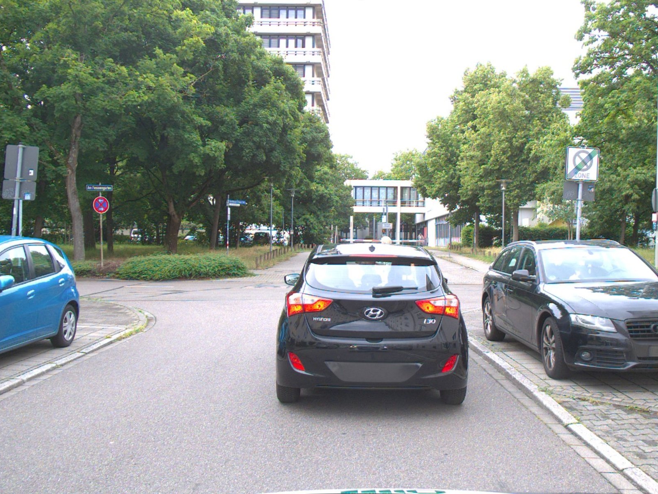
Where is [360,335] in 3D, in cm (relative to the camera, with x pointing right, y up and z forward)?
(27, -72, 568)

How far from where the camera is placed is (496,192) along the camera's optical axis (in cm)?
4345

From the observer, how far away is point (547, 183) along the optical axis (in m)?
34.2

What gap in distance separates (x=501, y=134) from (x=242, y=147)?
66.6 ft

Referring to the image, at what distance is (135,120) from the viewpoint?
97.9ft

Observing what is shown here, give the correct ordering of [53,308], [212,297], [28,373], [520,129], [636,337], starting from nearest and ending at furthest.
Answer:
[636,337] → [28,373] → [53,308] → [212,297] → [520,129]

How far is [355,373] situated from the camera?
5.59 m

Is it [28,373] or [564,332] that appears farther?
[28,373]

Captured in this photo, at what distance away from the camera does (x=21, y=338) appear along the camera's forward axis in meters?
8.38

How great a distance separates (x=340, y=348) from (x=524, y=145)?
131 ft

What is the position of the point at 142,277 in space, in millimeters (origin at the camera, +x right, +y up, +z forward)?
(-6872, -1070, 24892)

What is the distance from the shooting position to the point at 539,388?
6.67 metres

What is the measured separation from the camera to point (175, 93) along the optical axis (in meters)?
27.3

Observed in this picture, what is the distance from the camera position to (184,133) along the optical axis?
28.1 m

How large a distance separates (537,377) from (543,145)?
96.2ft

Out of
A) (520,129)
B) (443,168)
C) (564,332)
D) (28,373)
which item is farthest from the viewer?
(443,168)

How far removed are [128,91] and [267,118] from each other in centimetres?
618

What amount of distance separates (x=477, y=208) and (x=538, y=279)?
148 ft

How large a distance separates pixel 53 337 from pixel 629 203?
128 ft

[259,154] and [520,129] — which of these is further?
[520,129]

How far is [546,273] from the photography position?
26.2ft

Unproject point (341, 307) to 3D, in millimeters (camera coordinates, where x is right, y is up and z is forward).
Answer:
(106, -496, 5732)

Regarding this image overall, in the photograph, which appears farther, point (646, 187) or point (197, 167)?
point (646, 187)
